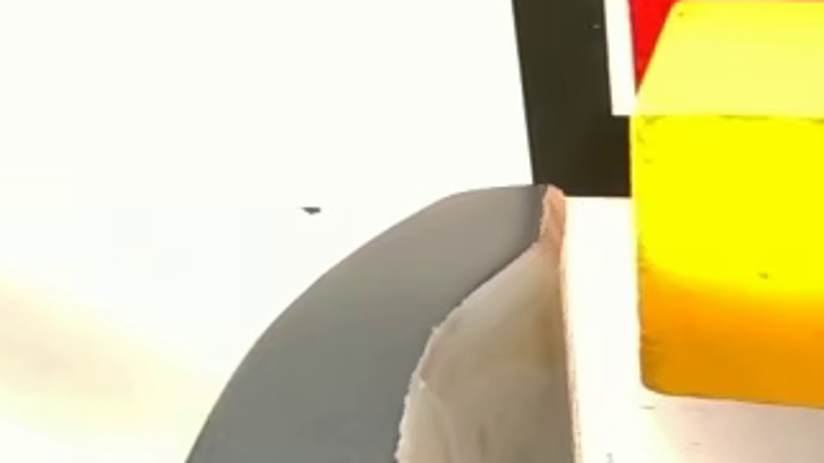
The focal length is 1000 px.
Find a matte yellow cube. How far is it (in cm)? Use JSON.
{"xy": [822, 147], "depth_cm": 10.6}
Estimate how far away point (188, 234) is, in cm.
23.9
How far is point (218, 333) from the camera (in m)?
0.254
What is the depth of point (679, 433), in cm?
23.9
